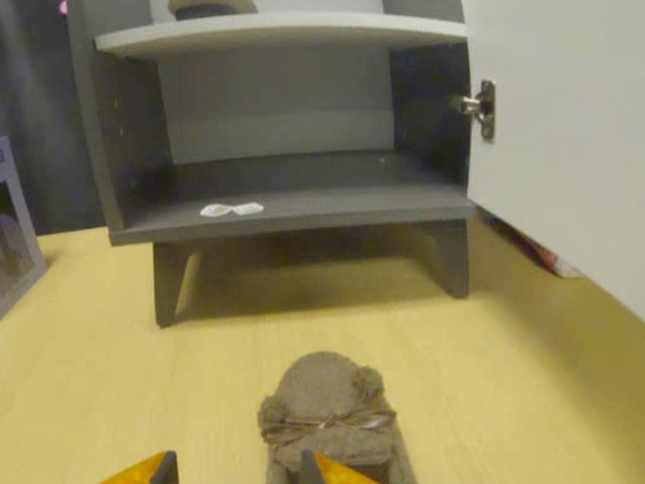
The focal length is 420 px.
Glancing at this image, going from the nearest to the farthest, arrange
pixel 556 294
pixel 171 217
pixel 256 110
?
1. pixel 171 217
2. pixel 556 294
3. pixel 256 110

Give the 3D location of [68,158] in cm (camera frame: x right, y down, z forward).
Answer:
(-50.2, -21.4, 72.1)

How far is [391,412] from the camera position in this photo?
20.6 cm

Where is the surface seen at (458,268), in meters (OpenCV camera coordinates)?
(0.156, 0.030, 0.459)

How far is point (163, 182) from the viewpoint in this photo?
0.508 metres

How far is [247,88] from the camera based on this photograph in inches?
23.39

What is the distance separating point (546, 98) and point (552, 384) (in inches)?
10.85

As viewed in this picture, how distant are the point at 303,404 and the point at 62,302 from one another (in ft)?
1.320

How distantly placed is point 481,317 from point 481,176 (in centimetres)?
17.5

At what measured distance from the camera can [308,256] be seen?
577 millimetres

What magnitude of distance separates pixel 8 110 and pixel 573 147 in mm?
949

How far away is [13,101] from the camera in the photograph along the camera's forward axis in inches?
25.68

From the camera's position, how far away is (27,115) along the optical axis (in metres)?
0.670

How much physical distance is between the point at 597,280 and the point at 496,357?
0.164 meters

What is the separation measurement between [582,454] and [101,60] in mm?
545

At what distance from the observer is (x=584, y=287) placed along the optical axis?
497 mm

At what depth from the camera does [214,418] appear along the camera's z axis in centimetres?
29.0

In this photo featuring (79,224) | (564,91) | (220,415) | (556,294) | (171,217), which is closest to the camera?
(564,91)

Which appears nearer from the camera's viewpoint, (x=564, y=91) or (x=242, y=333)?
(x=564, y=91)

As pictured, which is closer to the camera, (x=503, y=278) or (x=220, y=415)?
(x=220, y=415)

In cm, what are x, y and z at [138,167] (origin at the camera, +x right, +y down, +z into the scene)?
(-19.1, -9.6, 40.7)

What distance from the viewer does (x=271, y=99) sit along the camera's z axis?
609 millimetres
